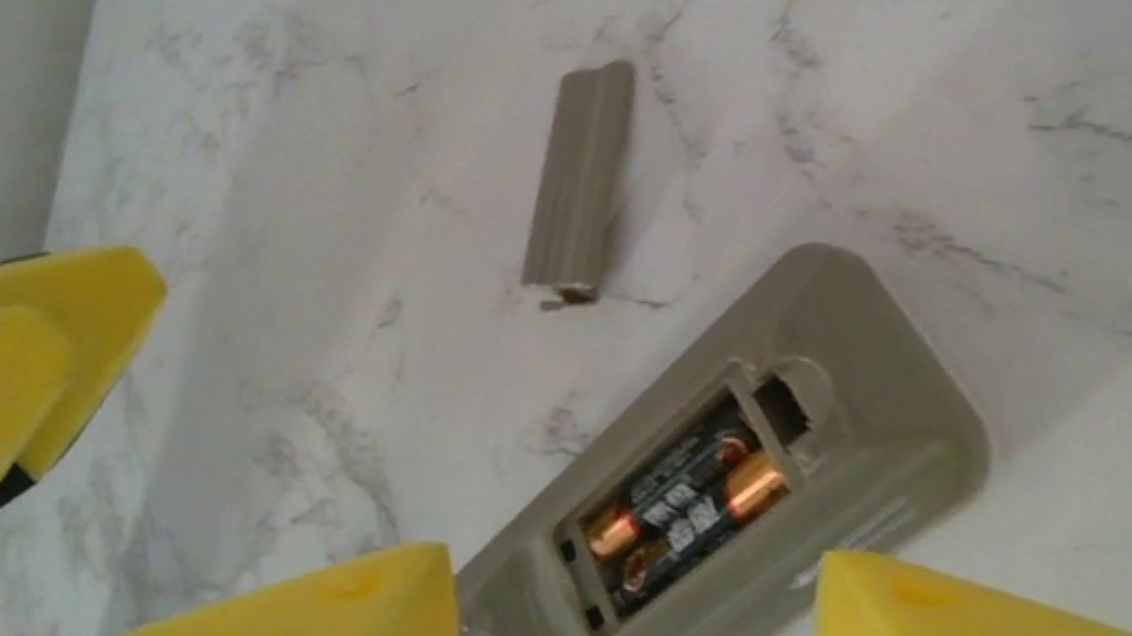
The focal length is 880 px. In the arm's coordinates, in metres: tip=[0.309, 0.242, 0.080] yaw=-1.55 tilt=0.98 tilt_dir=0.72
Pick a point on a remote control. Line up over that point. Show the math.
Remote control: at (876, 380)
Where the gripper would land: (926, 556)
Offset right in the picture: about 0.003 m
Offset up in the picture: about 0.026 m
Picture right, in the arm's axes = (cos(yaw), sin(yaw)) = (cos(-1.55), sin(-1.55)) = (0.021, -1.000)
Picture up, in the arm's axes = (-sin(yaw), cos(yaw)) = (1.000, 0.021)
Move = offset right * picture right + offset up * picture up = 0.003 * (0.021, -1.000) + 0.026 * (1.000, 0.021) = (0.026, -0.002) m
Target = tip + move = (0.309, 0.242) + (0.026, -0.002) = (0.335, 0.240) m
Length of the move = sqrt(0.026^2 + (-0.002)^2) = 0.026 m
Lined up before moving (within 0.02 m)? 0.026 >= 0.02, so no
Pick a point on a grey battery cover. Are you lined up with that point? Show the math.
Grey battery cover: at (581, 180)
Where the gripper would land: (926, 556)
Offset right in the picture: about -0.073 m
Offset up in the picture: about 0.079 m
Picture right, in the arm's axes = (cos(yaw), sin(yaw)) = (cos(-1.55), sin(-1.55)) = (0.021, -1.000)
Picture up, in the arm's axes = (-sin(yaw), cos(yaw)) = (1.000, 0.021)
Move = offset right * picture right + offset up * picture up = -0.073 * (0.021, -1.000) + 0.079 * (1.000, 0.021) = (0.077, 0.075) m
Target = tip + move = (0.309, 0.242) + (0.077, 0.075) = (0.386, 0.317) m
Length of the move = sqrt(0.077^2 + 0.075^2) = 0.107 m
Lined up (within 0.02 m)? 0.107 >= 0.02, so no
